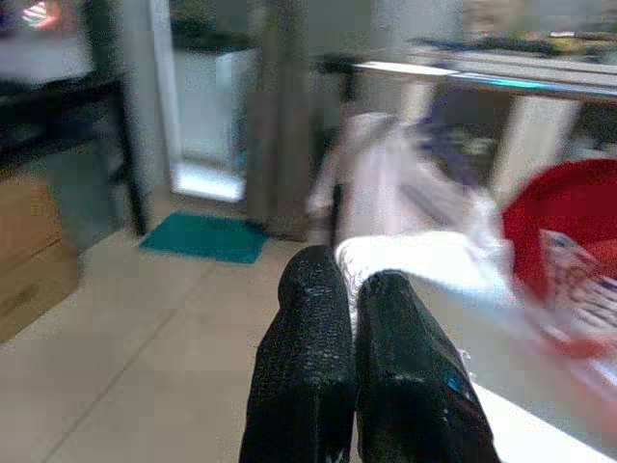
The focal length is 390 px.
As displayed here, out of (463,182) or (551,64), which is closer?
(463,182)

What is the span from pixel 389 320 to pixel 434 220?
48.9 cm

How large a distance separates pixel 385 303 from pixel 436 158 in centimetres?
47.7

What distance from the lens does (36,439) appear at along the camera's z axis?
903mm

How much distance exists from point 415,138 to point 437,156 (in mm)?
42

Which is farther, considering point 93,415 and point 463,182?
point 93,415

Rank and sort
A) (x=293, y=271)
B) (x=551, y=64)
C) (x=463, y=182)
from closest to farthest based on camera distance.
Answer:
1. (x=293, y=271)
2. (x=463, y=182)
3. (x=551, y=64)

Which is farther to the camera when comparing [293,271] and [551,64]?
[551,64]

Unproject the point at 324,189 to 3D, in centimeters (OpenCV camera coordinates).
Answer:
(2.1, -7.0, 62.8)

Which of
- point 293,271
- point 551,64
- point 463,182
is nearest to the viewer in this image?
point 293,271

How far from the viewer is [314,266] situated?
0.080 metres

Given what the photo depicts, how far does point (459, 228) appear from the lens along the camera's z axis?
0.497m

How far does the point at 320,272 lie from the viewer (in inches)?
3.06

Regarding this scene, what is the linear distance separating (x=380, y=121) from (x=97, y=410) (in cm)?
96.3

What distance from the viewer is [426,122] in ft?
1.674

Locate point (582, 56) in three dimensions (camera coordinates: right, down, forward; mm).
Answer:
(647, -423, 929)

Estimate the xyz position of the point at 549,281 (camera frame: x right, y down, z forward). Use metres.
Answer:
(0.368, 0.074, 0.605)

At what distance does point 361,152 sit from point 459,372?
0.567 metres

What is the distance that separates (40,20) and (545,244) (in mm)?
1268

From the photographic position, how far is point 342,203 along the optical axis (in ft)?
1.967

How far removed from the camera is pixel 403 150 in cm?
55.0

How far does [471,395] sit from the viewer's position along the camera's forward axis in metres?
0.064

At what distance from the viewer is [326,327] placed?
0.214 ft
